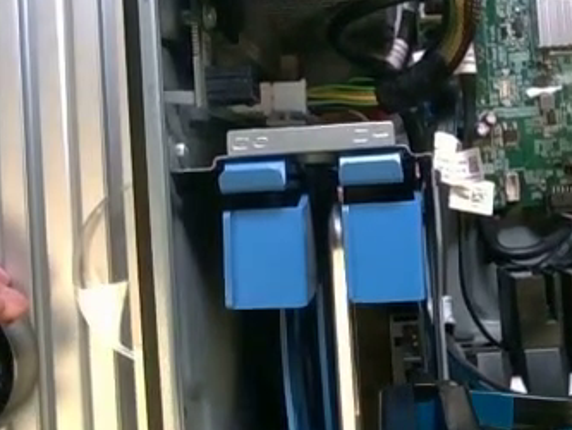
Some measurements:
Judging from the image, how far is the spot at (16, 305) from the spot at (351, 119)? Answer in centimetres. Digits only.
Answer: 19.9
Quick one: depth of the spot at (351, 119)? Answer in centimetres. Digits only.
Answer: 24.9
From the camera, how far is the spot at (413, 190)? Answer in centimetres. Digits only.
Answer: 17.7
Ranking the spot at (76, 251) and the spot at (272, 350) by distance from the camera, which comes out farther?
Answer: spot at (76, 251)
Looking at this photo, what's the depth of the spot at (16, 305)? Answer in centimetres. Digits only.
Answer: 35.0
The spot at (243, 289) — depth? Answer in centimetres. Digits only.
Answer: 18.2
How far is the spot at (196, 221) from me, looking through this camera? Answer in centimetres. Digits only.
Answer: 19.1
